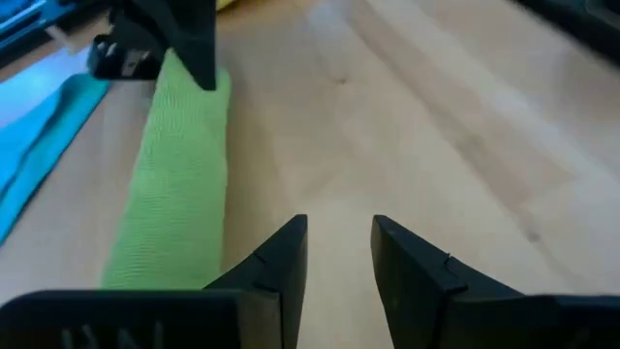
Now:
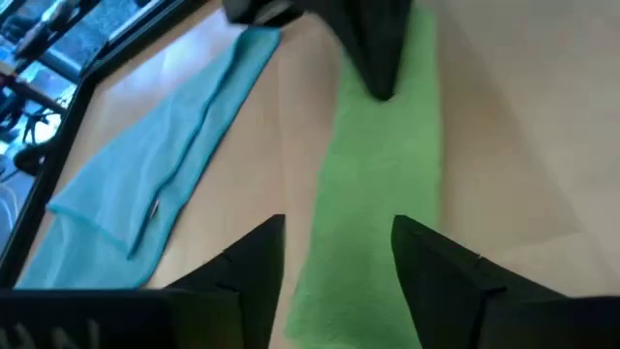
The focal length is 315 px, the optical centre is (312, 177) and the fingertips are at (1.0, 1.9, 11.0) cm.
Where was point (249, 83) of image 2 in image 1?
[72, 132]
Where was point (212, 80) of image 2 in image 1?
[35, 126]
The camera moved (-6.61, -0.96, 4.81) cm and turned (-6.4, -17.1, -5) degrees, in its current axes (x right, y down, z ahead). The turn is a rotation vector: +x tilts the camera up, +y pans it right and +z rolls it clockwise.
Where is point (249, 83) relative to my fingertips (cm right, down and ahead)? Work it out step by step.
Match in image 1: (72, 132)
Lens distortion: small
Corrected for the turn = (72, 132) rotated by (6.4, 17.1, 5) degrees = (198, 91)
Shift in x = 198 − 249 = -51 px
Pixels from centre = 198 − 312 = -114 px
Depth = (focal length × move right − pixels from centre × move ahead) / shift = (315 × (-6.61) − (-114) × 4.81) / (-51) = (-2082.15 − (-548.34)) / (-51) = -1533.81 / (-51) = 30.1 cm
Right of the camera = (x − centre x) × depth / focal length = (249 − 312) × 30.1 / 315 = -6.0 cm
Down from the camera = (y − centre y) × depth / focal length = (83 − 177) × 30.1 / 315 = -9.0 cm
From the fingertips = (right, down, depth) − fingertips = (-6.0, -9.0, 30.1) − (1.0, 1.9, 11.0) = (-7.0, -10.9, 19.1) cm
Would closing now pinch that exact spot? no
